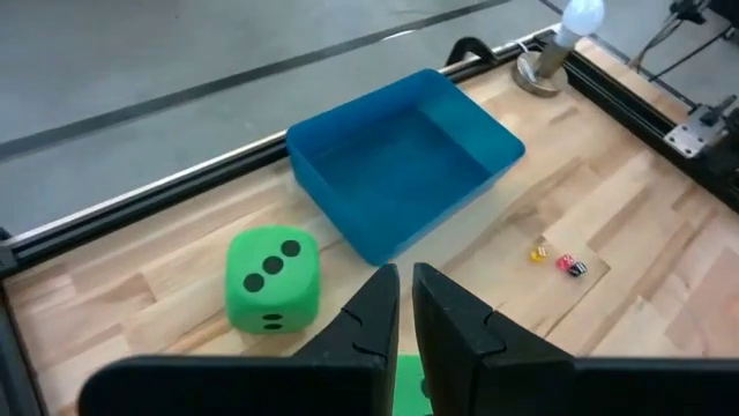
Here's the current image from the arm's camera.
[request] If the bright green die located at 273,269 were knocked directly away from the tiny dice located at 579,269, would it slide toward the left or right edge of the picture?
[reply] left
[request] When swapping the bright green die located at 273,269 and the tiny dice located at 579,269, which object travels toward the right of the frame: the tiny dice located at 579,269 or the bright green die located at 273,269?
[reply] the bright green die
